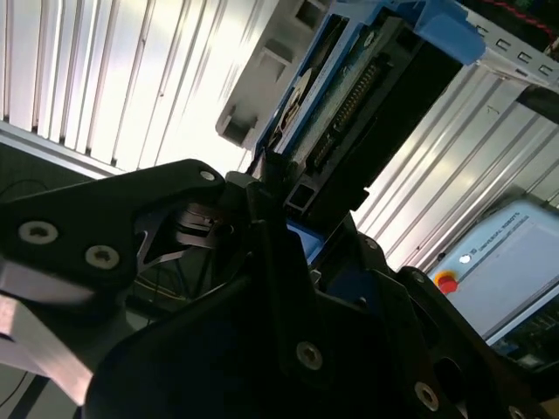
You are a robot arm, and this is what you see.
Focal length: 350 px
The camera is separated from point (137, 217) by 8.5 cm.
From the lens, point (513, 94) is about 45.4 cm away.
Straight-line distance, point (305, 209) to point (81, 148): 51.3 cm.
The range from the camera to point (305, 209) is 12.7 cm.
